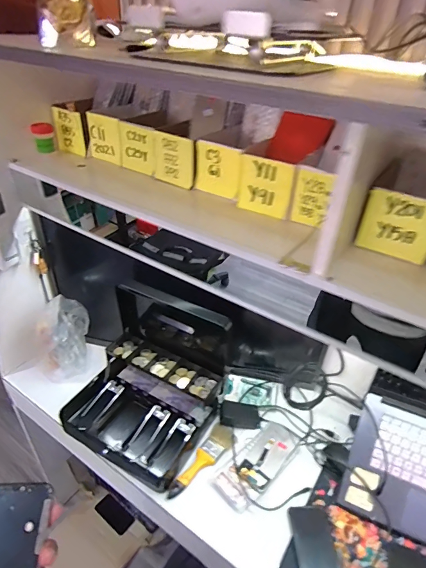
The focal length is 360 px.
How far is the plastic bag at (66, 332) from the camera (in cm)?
95.3
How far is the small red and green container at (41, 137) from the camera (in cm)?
78.3
